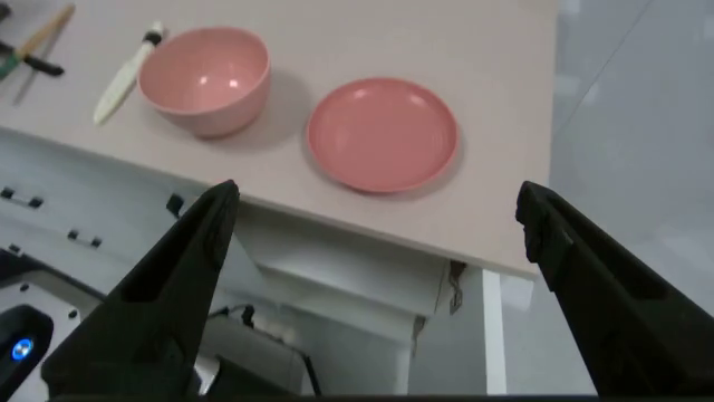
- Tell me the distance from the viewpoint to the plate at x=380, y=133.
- 437 millimetres
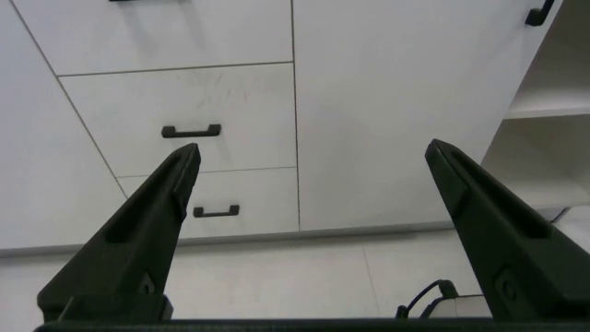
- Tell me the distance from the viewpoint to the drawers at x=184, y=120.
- 538 millimetres
